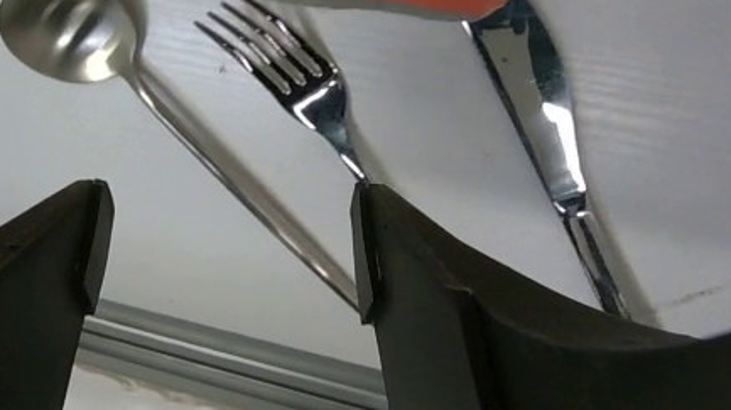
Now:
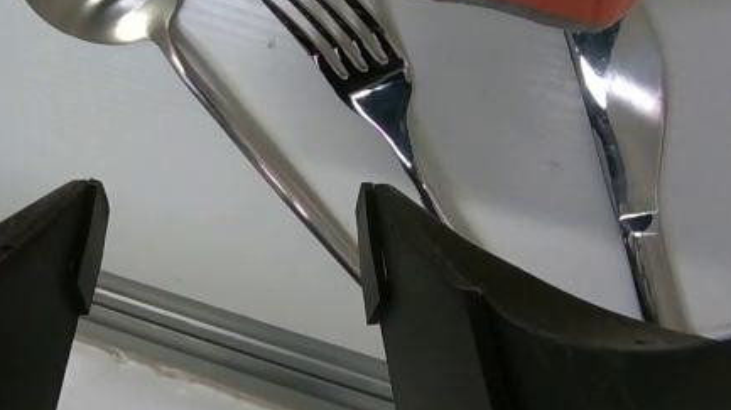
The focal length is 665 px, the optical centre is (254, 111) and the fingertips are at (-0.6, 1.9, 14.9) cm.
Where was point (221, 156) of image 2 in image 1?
[194, 178]
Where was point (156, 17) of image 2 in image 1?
[120, 54]
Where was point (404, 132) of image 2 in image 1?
[345, 136]
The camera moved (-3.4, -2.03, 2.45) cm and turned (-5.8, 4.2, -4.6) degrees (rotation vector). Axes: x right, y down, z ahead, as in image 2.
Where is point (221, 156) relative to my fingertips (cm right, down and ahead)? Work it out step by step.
In image 1: (194, 178)
Lens distortion: small
Corrected for the turn = (194, 178) rotated by (5.8, -4.2, 4.6) degrees = (142, 104)
Parallax in x = 142 − 221 = -79 px
Pixels from centre = 142 − 254 = -112 px
Depth = (focal length × move right − pixels from centre × move ahead) / parallax = (665 × (-3.4) − (-112) × 2.45) / (-79) = (-2261 − (-274.4)) / (-79) = -1986.6 / (-79) = 25.1 cm
Right of the camera = (x − centre x) × depth / focal length = (221 − 254) × 25.1 / 665 = -1.2 cm
Down from the camera = (y − centre y) × depth / focal length = (156 − 111) × 25.1 / 665 = 1.7 cm
Offset = (right, down, depth) − fingertips = (-1.2, 1.7, 25.1) − (-0.6, 1.9, 14.9) = (-0.6, -0.2, 10.2) cm
Between the fingers? no
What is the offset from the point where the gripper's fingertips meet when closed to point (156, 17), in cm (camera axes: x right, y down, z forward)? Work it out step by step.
In image 1: (120, 54)
Lens distortion: small
Corrected for the turn = (120, 54) rotated by (5.8, -4.2, 4.6) degrees = (74, -29)
Parallax in x = 74 − 156 = -82 px
Pixels from centre = 74 − 254 = -180 px
Depth = (focal length × move right − pixels from centre × move ahead) / parallax = (665 × (-3.4) − (-180) × 2.45) / (-82) = (-2261 − (-441)) / (-82) = -1820 / (-82) = 22.2 cm
Right of the camera = (x − centre x) × depth / focal length = (156 − 254) × 22.2 / 665 = -3.3 cm
Down from the camera = (y − centre y) × depth / focal length = (17 − 111) × 22.2 / 665 = -3.1 cm
Offset = (right, down, depth) − fingertips = (-3.3, -3.1, 22.2) − (-0.6, 1.9, 14.9) = (-2.7, -5.0, 7.3) cm
Between the fingers? no
